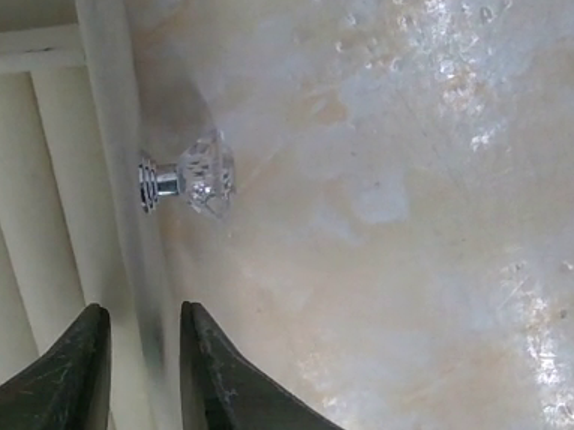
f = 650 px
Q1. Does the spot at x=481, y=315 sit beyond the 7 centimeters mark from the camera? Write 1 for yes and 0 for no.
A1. 1

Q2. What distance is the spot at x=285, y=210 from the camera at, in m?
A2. Roughly 0.156 meters from the viewpoint.

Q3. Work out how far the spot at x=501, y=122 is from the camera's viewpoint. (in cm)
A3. It's 15.0 centimeters away.

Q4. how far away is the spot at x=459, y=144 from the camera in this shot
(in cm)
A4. It's roughly 15.2 centimeters from the lens.

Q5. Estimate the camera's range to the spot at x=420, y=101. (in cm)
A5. The depth is 14.6 centimeters.

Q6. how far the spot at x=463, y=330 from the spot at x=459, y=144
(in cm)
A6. Approximately 5.4 centimeters.

